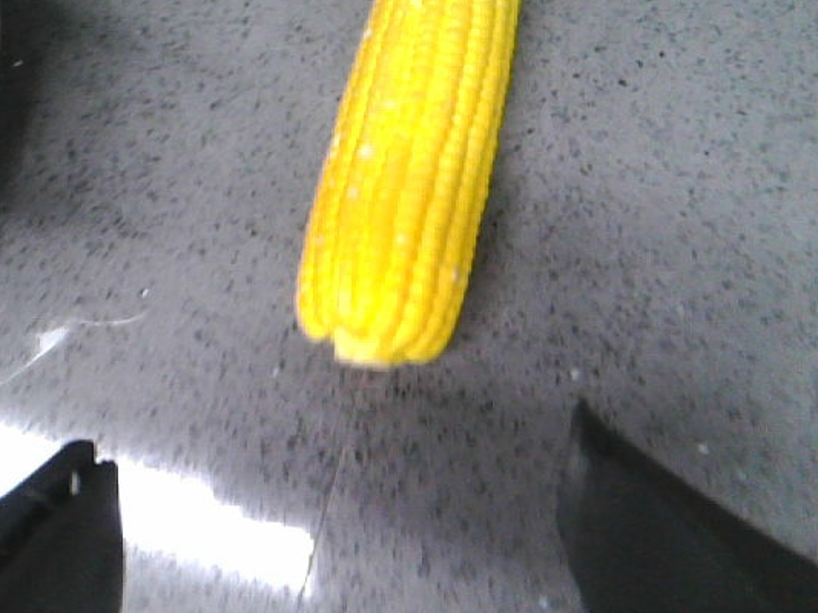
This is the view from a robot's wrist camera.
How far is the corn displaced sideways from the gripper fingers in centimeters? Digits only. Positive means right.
+2.0
